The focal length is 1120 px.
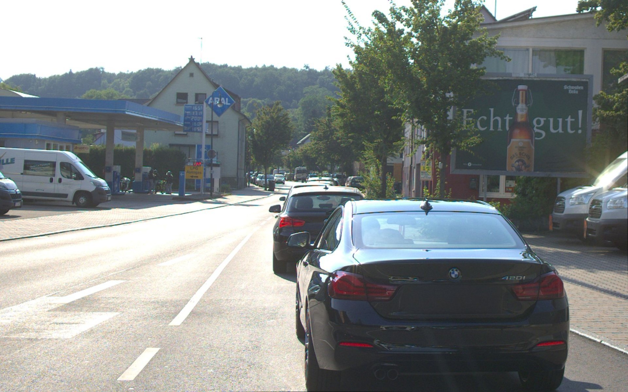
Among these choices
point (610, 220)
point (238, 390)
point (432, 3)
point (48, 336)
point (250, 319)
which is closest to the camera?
point (238, 390)

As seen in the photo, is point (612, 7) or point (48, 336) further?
point (612, 7)

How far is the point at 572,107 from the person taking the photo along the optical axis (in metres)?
30.8

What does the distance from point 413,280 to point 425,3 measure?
77.7 ft

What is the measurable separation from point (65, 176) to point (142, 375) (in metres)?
41.4

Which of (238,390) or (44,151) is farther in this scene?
(44,151)

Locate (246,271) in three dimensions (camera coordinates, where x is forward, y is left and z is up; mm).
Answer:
(18672, 1092, -1321)

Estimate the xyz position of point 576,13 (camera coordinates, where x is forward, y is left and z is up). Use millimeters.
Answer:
(36402, -8578, 5756)

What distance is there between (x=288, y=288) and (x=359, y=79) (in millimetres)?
32561

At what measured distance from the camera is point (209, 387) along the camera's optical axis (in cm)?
828

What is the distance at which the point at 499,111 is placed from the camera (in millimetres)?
31023

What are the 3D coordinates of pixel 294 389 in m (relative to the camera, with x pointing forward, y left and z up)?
(8.18, 0.12, -1.44)

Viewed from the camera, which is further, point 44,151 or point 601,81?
point 44,151

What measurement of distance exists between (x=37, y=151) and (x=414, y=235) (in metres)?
41.7

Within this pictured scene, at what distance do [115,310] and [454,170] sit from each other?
58.0 ft

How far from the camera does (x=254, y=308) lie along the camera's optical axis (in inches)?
530

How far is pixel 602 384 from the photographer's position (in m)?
8.45

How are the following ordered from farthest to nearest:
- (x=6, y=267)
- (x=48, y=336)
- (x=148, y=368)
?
(x=6, y=267)
(x=48, y=336)
(x=148, y=368)

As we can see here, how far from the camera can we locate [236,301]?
1443cm

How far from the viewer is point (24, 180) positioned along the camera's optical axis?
133 ft

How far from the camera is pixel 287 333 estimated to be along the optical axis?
1136cm

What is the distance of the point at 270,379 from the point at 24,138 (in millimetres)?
45664

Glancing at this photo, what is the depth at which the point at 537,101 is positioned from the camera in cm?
3092
